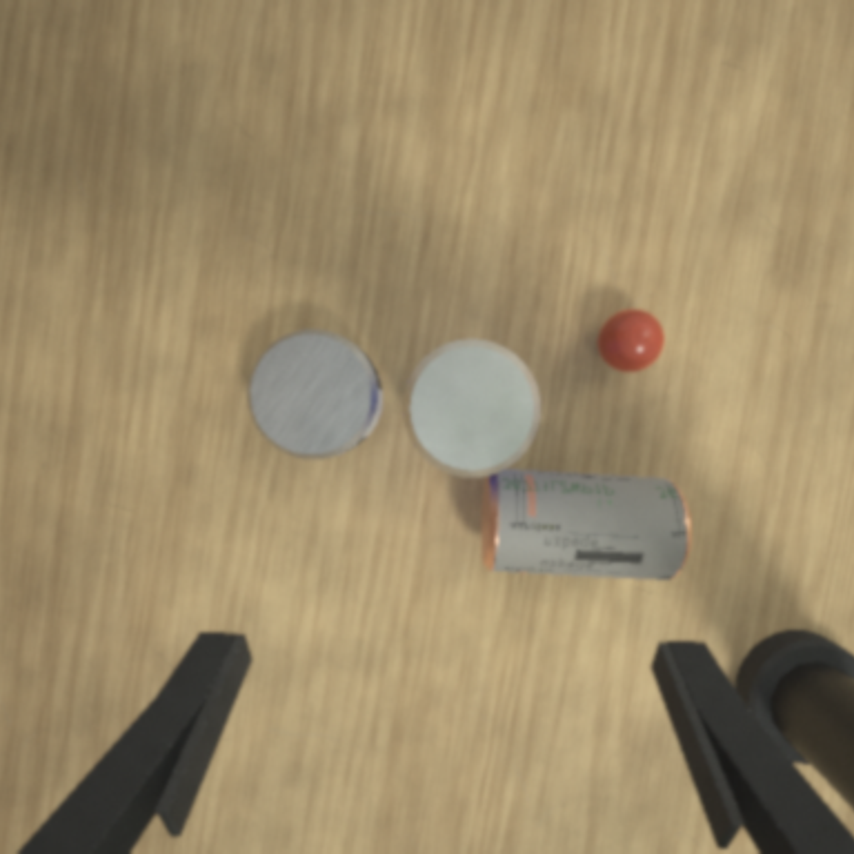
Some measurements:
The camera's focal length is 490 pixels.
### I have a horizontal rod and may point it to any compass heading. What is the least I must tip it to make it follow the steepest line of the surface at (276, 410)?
roughly 0 deg

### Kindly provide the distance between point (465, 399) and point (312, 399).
roughly 5.1 inches

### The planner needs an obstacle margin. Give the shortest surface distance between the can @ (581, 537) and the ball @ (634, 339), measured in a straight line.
roughly 2.7 inches

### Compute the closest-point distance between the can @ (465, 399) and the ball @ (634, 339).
roughly 2.7 inches

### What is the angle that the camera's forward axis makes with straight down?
roughly 3 deg

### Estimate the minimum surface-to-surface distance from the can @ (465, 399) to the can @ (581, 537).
roughly 0.4 inches

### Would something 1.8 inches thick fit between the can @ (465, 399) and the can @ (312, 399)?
no

